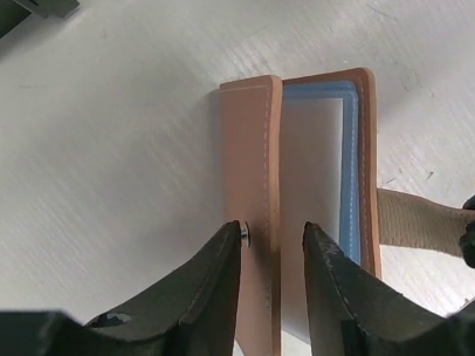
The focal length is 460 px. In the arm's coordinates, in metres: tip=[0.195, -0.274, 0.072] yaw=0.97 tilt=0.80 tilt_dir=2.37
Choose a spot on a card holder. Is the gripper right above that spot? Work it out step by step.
Card holder: at (298, 136)
Spot straight below the gripper: (271, 232)
Error right in the image ≈ 0.012 m
Error up in the image ≈ 0.032 m
Image right, in the arm's axes = (cos(yaw), sin(yaw)) = (cos(0.97), sin(0.97)) = (0.565, 0.825)
Image up, in the arm's axes = (-sin(yaw), cos(yaw)) = (-0.825, 0.565)
Move = error right × image right + error up × image up = 0.012 × (0.565, 0.825) + 0.032 × (-0.825, 0.565) = (-0.020, 0.028) m
Goal = tip + move = (0.195, -0.274) + (-0.020, 0.028) = (0.175, -0.246) m
Distance to move = √((-0.020)² + 0.028²) = 0.034 m
Lined up (within 0.02 m)? 0.034 ≥ 0.02, so no
